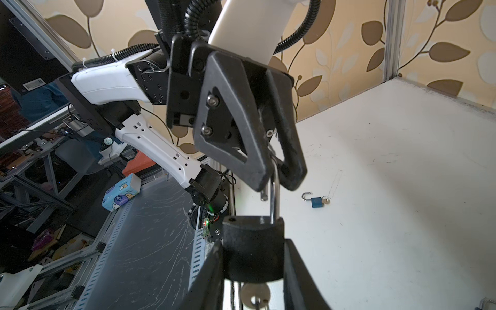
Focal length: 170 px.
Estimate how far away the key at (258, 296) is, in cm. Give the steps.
Physical size ≈ 1.5 cm
Opposite edges: (240, 296), (271, 296)
Apparent size = 271 − 240 = 31 px
Depth = focal length × physical size / apparent size = 170 × 1.5 / 31 = 8.2 cm
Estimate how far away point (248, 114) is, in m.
0.09
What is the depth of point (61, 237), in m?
1.75
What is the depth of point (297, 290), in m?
0.06
